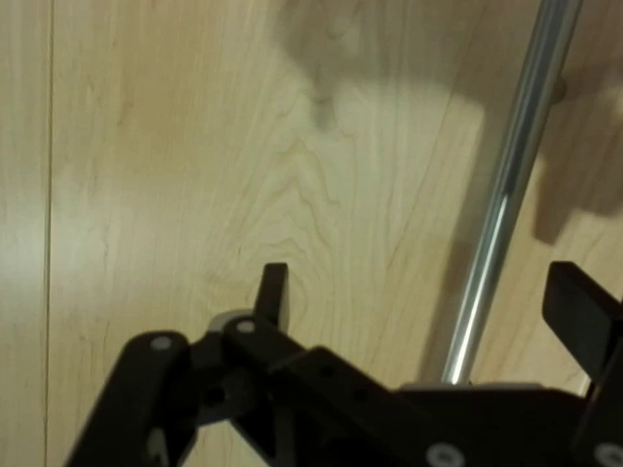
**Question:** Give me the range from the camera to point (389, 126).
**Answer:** 206 mm

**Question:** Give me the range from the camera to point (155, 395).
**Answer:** 92 mm

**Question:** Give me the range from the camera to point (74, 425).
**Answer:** 412 mm

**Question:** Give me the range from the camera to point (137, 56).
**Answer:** 296 mm

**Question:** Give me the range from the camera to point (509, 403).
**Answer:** 91 mm

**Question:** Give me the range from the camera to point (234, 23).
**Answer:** 248 mm

